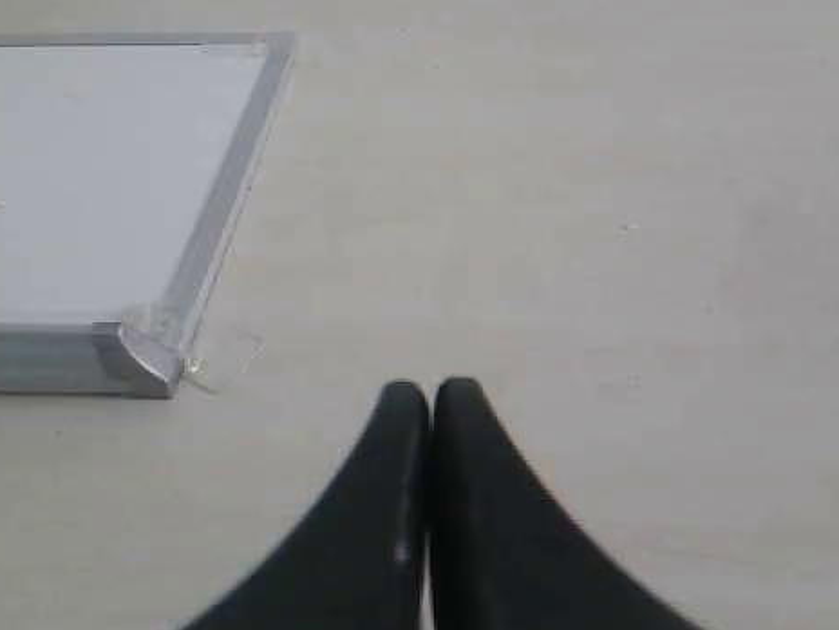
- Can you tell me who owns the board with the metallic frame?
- No, I can't tell that.
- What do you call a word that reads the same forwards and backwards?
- A word that reads the same in both directions is called a palindrome.
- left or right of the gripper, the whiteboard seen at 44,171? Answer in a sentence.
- It's left for the whiteboard seen at 44,171.
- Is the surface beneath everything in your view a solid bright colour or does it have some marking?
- It is a pale surface with faint, subtle streaks and a few tiny specks.
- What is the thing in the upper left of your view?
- It looks like a small whiteboard with a silvery frame.
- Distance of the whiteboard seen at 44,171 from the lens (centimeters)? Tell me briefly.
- Looks like 47.8 centimeters.
